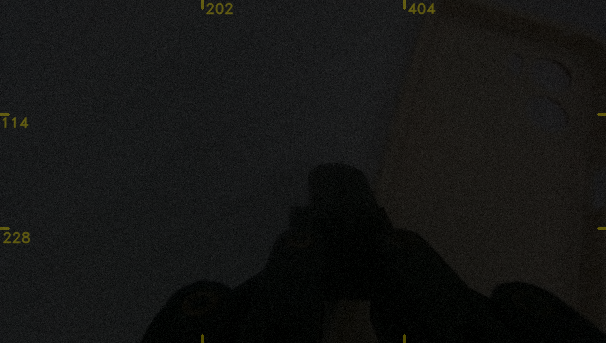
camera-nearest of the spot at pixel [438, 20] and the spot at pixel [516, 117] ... the spot at pixel [516, 117]
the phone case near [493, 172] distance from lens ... 107mm
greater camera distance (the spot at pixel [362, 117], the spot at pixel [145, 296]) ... the spot at pixel [362, 117]
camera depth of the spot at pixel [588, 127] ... 117mm
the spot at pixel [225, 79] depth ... 133mm
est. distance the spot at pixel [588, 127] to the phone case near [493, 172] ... 47mm
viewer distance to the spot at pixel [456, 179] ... 105mm
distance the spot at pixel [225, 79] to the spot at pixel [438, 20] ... 101mm
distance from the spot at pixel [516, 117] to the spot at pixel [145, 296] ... 150mm
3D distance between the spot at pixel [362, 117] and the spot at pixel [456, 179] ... 45mm
